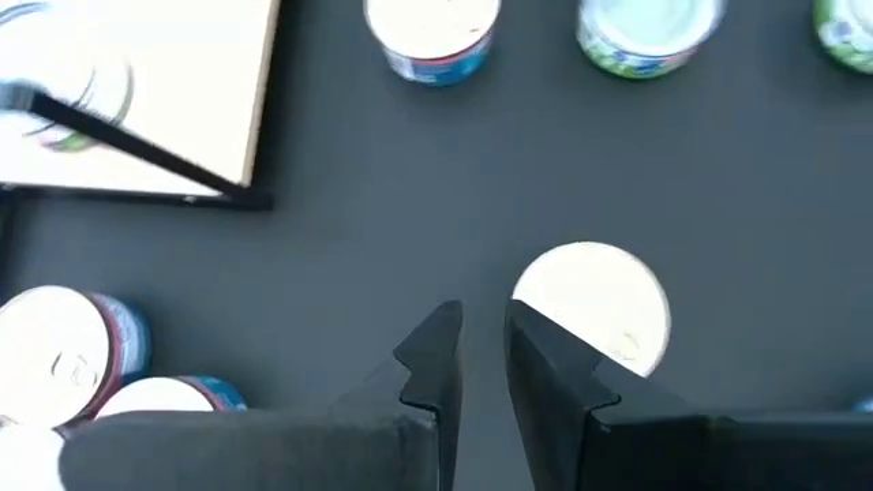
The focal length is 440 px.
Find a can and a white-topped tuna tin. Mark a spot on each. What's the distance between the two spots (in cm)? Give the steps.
Can: pixel (431, 33), depth ≈ 27.8 cm
White-topped tuna tin: pixel (56, 59), depth ≈ 25.4 cm
Offset in the image plane ≈ 21.9 cm
Depth offset = 27.8 - 25.4 = 2.4 cm
Straight-line distance = √(offset in the image plane² + depth offset²) = √(21.9² + 2.4²) = 22.0 cm
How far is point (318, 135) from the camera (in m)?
0.32
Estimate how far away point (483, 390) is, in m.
0.29
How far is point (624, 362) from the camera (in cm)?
24.4
